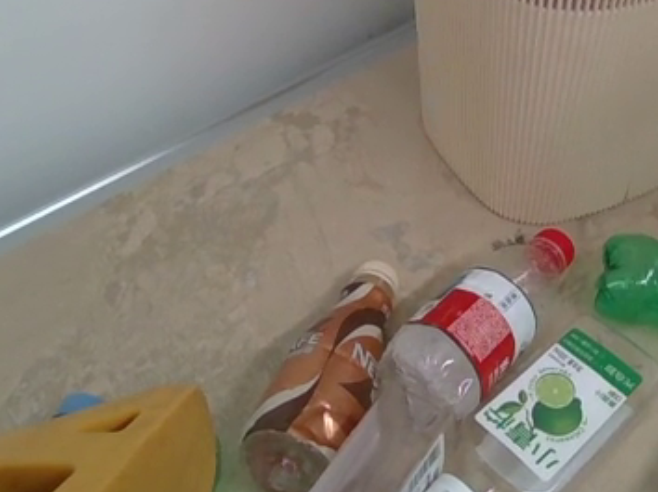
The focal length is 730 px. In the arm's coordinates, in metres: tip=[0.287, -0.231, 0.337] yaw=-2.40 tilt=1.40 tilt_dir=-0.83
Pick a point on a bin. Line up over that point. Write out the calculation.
Bin: pixel (588, 58)
Where the gripper would land: below the picture
Gap right in the picture ~ 0.098 m
Gap up in the picture ~ 0.356 m
Picture right, in the arm's axes = (cos(yaw), sin(yaw)) = (cos(-2.40), sin(-2.40)) = (-0.737, -0.675)
Picture up, in the arm's axes = (-sin(yaw), cos(yaw)) = (0.675, -0.737)
Move = gap right * picture right + gap up * picture up = 0.098 * (-0.737, -0.675) + 0.356 * (0.675, -0.737) = (0.168, -0.329) m
Goal = tip + move = (0.287, -0.231) + (0.168, -0.329) = (0.455, -0.560) m
Length of the move = sqrt(0.168**2 + (-0.329)**2) = 0.369 m
Already lined up (within 0.02 m)? 0.369 >= 0.02, so no
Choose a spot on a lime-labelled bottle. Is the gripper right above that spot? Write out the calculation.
Lime-labelled bottle: pixel (565, 401)
Where the gripper would land: below the picture
Gap right in the picture ~ 0.078 m
Gap up in the picture ~ 0.192 m
Picture right, in the arm's axes = (cos(yaw), sin(yaw)) = (cos(-2.40), sin(-2.40)) = (-0.737, -0.675)
Picture up, in the arm's axes = (-sin(yaw), cos(yaw)) = (0.675, -0.737)
Move = gap right * picture right + gap up * picture up = 0.078 * (-0.737, -0.675) + 0.192 * (0.675, -0.737) = (0.072, -0.194) m
Goal = tip + move = (0.287, -0.231) + (0.072, -0.194) = (0.359, -0.425) m
Length of the move = sqrt(0.072**2 + (-0.194)**2) = 0.207 m
Lined up (within 0.02 m)? 0.207 >= 0.02, so no
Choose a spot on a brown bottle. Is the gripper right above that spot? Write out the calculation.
Brown bottle: pixel (318, 383)
Where the gripper would land: below the picture
Gap right in the picture ~ -0.060 m
Gap up in the picture ~ 0.185 m
Picture right, in the arm's axes = (cos(yaw), sin(yaw)) = (cos(-2.40), sin(-2.40)) = (-0.737, -0.675)
Picture up, in the arm's axes = (-sin(yaw), cos(yaw)) = (0.675, -0.737)
Move = gap right * picture right + gap up * picture up = -0.060 * (-0.737, -0.675) + 0.185 * (0.675, -0.737) = (0.169, -0.096) m
Goal = tip + move = (0.287, -0.231) + (0.169, -0.096) = (0.456, -0.327) m
Length of the move = sqrt(0.169**2 + (-0.096)**2) = 0.194 m
Lined up (within 0.02 m)? 0.194 >= 0.02, so no
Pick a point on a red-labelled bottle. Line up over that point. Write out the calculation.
Red-labelled bottle: pixel (476, 336)
Where the gripper would land: below the picture
Gap right in the picture ~ 0.027 m
Gap up in the picture ~ 0.216 m
Picture right, in the arm's axes = (cos(yaw), sin(yaw)) = (cos(-2.40), sin(-2.40)) = (-0.737, -0.675)
Picture up, in the arm's axes = (-sin(yaw), cos(yaw)) = (0.675, -0.737)
Move = gap right * picture right + gap up * picture up = 0.027 * (-0.737, -0.675) + 0.216 * (0.675, -0.737) = (0.126, -0.177) m
Goal = tip + move = (0.287, -0.231) + (0.126, -0.177) = (0.413, -0.408) m
Length of the move = sqrt(0.126**2 + (-0.177)**2) = 0.217 m
Already lined up (within 0.02 m)? 0.217 >= 0.02, so no
